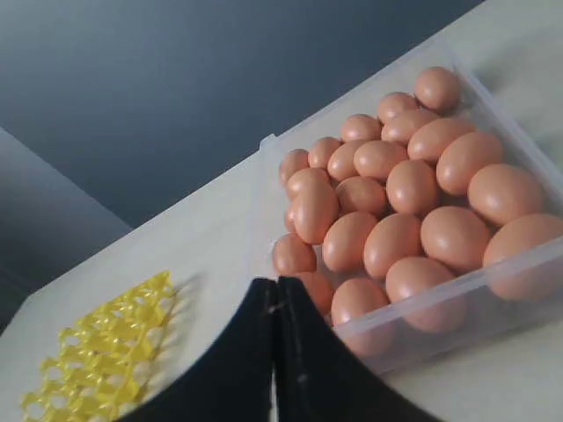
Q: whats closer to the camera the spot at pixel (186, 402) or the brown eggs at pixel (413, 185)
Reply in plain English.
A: Pretty sure it's the spot at pixel (186, 402).
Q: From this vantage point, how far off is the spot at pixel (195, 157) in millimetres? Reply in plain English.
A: Depth: 1066 mm.
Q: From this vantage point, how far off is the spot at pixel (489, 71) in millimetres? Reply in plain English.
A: Around 467 mm.
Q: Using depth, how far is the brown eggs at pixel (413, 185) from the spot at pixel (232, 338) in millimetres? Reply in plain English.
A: Approximately 289 mm.
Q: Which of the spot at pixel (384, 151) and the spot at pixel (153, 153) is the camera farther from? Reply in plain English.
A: It's the spot at pixel (153, 153).
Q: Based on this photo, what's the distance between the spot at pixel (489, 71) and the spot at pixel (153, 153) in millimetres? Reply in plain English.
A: That's roughly 811 mm.
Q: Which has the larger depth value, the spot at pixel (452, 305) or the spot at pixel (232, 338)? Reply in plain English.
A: Probably the spot at pixel (452, 305).
